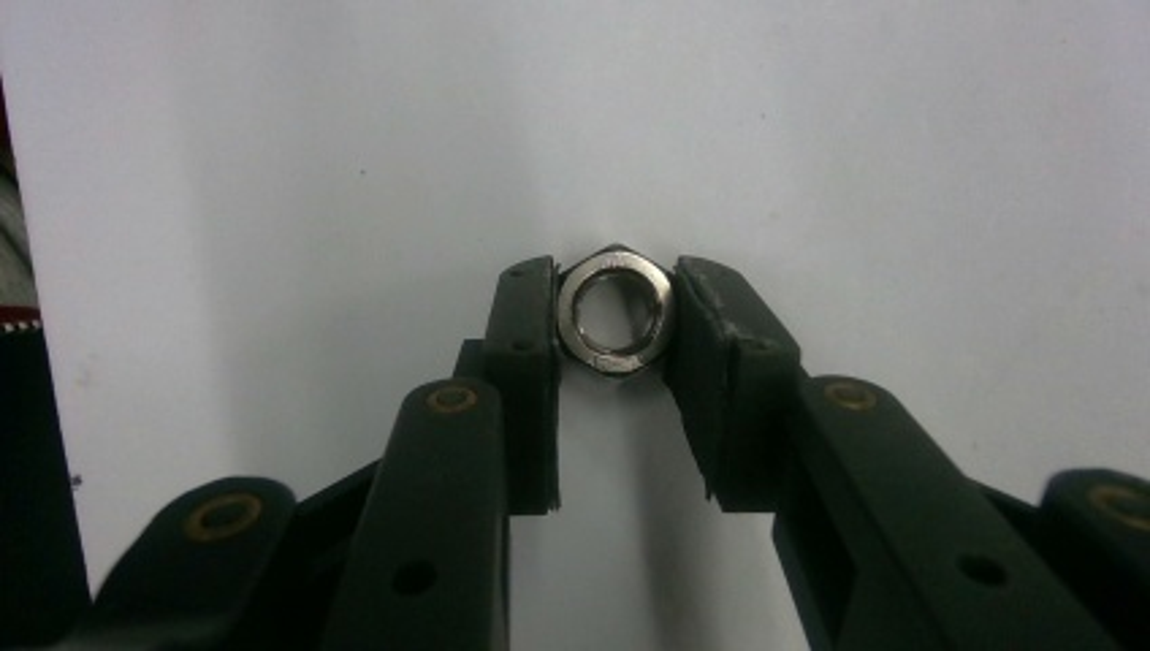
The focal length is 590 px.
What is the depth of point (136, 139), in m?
0.116
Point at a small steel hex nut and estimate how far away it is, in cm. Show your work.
Position in the image: (617, 261)
Edges: (561, 285), (668, 338)
Apparent span = √((668 − 561)² + (338 − 285)²) = 119 px
Physical span ≈ 1.9 cm
Distance = focal length × physical span / apparent span = 590 × 1.9 / 119 = 9.4 cm
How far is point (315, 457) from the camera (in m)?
0.111
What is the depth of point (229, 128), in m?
0.116
